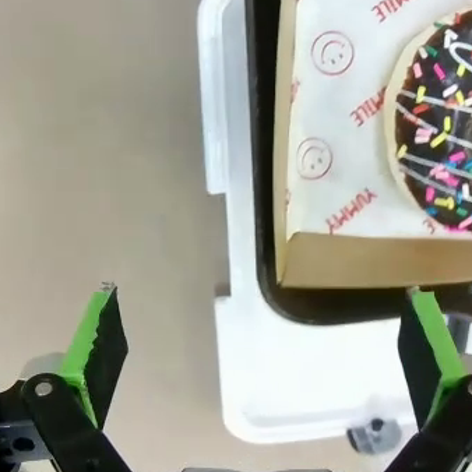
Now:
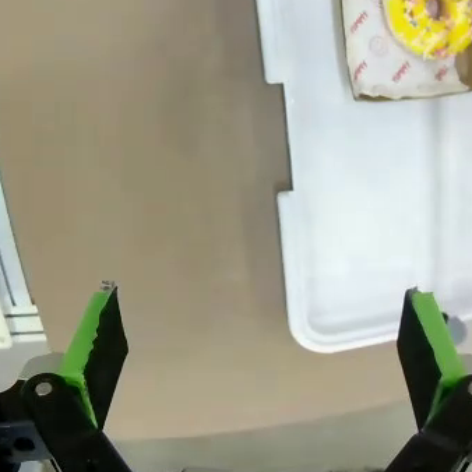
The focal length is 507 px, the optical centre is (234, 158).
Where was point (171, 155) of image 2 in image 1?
[111, 250]
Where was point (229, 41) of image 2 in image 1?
[174, 143]
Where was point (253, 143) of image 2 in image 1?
[194, 246]
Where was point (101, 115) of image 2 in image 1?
[44, 205]
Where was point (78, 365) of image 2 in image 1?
on the gripper
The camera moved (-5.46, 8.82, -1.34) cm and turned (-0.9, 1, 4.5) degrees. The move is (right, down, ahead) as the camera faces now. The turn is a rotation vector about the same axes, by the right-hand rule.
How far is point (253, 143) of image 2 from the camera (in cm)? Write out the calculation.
Same point in image 1: (194, 246)
Lens distortion: small
Without the rotation = (194, 246) rotated by (0.9, -1, -4.5) degrees = (192, 241)
Disparity in y = 241 - 143 = 98 px
Pixels from centre = 241 - 158 = 83 px
Depth = (focal length × move down - pixels from centre × move ahead) / disparity = (507 × 8.82 - 83 × (-1.34)) / 98 = (4471.74 - (-111.22)) / 98 = 4582.96 / 98 = 46.8 cm
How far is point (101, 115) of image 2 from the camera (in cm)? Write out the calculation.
Same point in image 1: (44, 205)
Lens distortion: too large to triangulate
Depth by eye ≈ 44.5 cm
